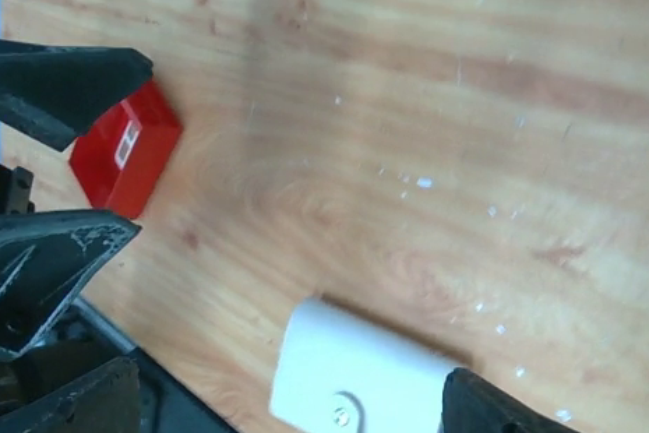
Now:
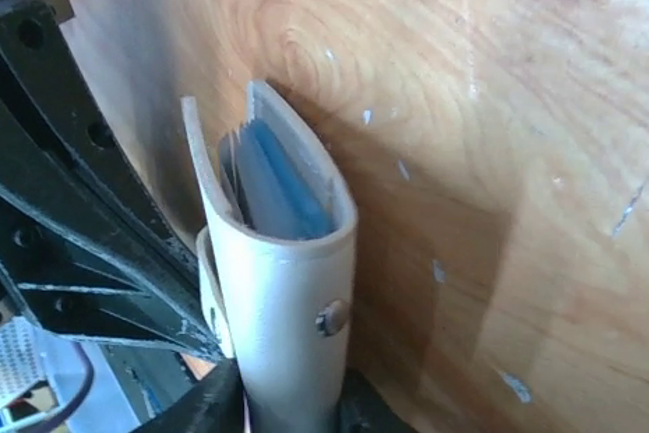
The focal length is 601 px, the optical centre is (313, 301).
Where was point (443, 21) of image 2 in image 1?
[521, 274]
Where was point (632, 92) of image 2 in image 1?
[600, 303]
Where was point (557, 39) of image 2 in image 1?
[571, 285]
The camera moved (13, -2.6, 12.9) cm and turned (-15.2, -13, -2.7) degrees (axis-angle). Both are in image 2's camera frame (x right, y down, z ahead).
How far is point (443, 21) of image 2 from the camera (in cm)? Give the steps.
Same point in image 1: (521, 274)
Lens distortion: small
Without the rotation = (521, 274) rotated by (15.2, 13, 2.7) degrees = (712, 110)
Parallax in x = 712 − 443 = 269 px
Pixels from centre = 712 − 313 = 399 px
Depth = (focal length × move right − pixels from centre × move ahead) / parallax = (601 × 13 − 399 × 12.9) / 269 = (7813 − 5147.1) / 269 = 2665.9 / 269 = 9.9 cm
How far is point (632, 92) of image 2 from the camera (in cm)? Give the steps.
Same point in image 1: (600, 303)
Lens distortion: small
Without the rotation = (600, 303) rotated by (15.2, 13, 2.7) degrees = (811, 147)
Parallax in x = 811 − 632 = 179 px
Pixels from centre = 811 − 313 = 498 px
Depth = (focal length × move right − pixels from centre × move ahead) / parallax = (601 × 13 − 498 × 12.9) / 179 = (7813 − 6424.2) / 179 = 1388.8 / 179 = 7.8 cm
